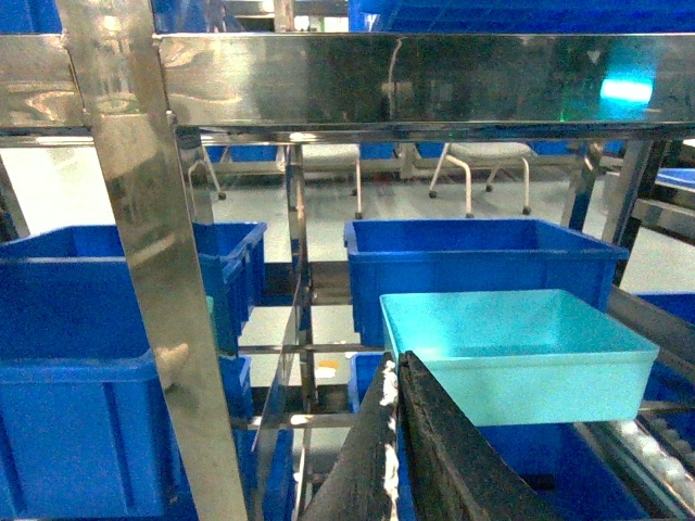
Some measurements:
From where the picture was taken, the surface at column 391, row 321 is about 738 millimetres away.
When the surface at column 305, row 375 and the surface at column 153, row 99 are compared by camera distance, the farther is the surface at column 305, row 375.
The estimated distance from the surface at column 507, row 411 to the surface at column 153, row 99 is 515 millimetres.
The camera is separated from the surface at column 509, row 67 by 191 millimetres.
The camera is separated from the surface at column 310, row 368 by 1205 millimetres.
Between the surface at column 252, row 498 and the surface at column 507, row 411, the one lying at greater depth is the surface at column 507, row 411.
Measured point to point, the surface at column 305, row 375 and the surface at column 391, row 321 are 553 millimetres apart.
The segment joining the surface at column 310, row 368 and the surface at column 509, row 67 has a length of 1094 millimetres.
